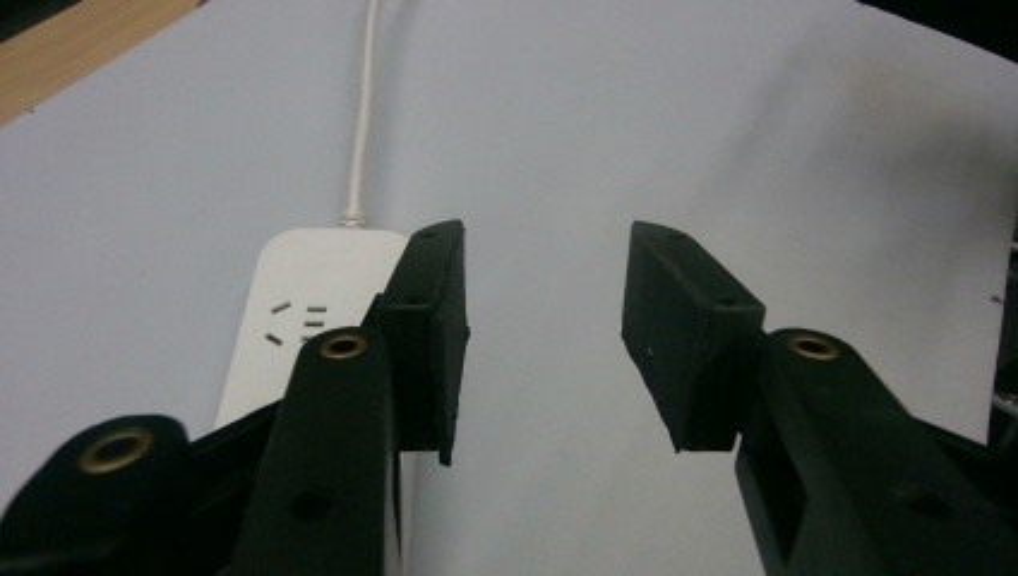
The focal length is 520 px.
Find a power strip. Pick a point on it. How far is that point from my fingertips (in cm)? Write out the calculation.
Where the fingertips would meet: pixel (555, 297), depth ~ 11.2 cm
Power strip: pixel (301, 318), depth ~ 20.8 cm
Ahead = object depth - fingertip depth = 20.8 - 11.2 = 9.6 cm
Right of the fingertips ~ -9.3 cm
Down from the fingertips ~ 1.0 cm
Distance = sqrt(ahead**2 + right**2 + down**2) = sqrt(9.6**2 + (-9.3)**2 + 1.0**2) = 13.4 cm
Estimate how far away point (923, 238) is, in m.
0.283
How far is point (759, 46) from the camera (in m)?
0.359
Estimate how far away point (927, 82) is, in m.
0.349
